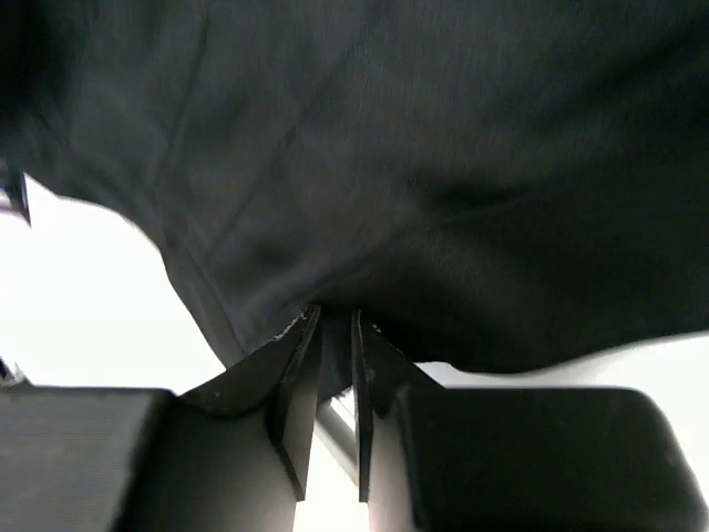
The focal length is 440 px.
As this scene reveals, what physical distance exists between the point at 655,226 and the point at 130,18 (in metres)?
0.188

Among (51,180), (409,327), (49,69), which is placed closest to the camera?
(409,327)

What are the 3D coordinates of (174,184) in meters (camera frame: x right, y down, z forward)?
(-0.080, -0.039, 0.192)

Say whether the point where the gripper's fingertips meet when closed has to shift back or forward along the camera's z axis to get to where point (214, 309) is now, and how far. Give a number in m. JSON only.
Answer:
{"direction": "forward", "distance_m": 0.062}

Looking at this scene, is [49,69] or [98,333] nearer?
[49,69]

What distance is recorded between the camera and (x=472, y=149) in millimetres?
104

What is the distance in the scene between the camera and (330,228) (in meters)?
0.142

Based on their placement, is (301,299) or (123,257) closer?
(301,299)

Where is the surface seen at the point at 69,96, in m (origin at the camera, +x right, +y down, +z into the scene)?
(-0.143, -0.088, 0.215)

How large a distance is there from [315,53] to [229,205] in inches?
2.87

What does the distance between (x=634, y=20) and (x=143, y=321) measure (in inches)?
10.74

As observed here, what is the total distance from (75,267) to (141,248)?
4.24 inches

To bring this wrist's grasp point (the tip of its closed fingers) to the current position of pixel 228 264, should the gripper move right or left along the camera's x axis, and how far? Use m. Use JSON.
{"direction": "left", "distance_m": 0.049}

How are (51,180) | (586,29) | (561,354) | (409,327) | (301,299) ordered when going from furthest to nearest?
1. (51,180)
2. (301,299)
3. (409,327)
4. (561,354)
5. (586,29)

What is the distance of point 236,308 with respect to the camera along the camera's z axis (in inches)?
7.78

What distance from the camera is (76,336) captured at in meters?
0.358

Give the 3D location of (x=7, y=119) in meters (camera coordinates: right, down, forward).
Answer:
(-0.205, -0.091, 0.253)

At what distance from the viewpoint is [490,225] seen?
109 mm

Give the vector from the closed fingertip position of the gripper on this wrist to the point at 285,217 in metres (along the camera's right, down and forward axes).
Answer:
(-0.018, -0.036, 0.004)

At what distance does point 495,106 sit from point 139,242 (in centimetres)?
20.1

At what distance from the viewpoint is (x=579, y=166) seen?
0.093 meters

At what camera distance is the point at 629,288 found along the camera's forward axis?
9.8 cm

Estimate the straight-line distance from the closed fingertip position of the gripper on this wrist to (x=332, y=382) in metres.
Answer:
0.032

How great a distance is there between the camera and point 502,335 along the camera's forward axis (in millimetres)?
119

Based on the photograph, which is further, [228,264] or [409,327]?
[228,264]

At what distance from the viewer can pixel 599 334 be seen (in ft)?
0.346

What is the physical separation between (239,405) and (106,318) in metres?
0.278
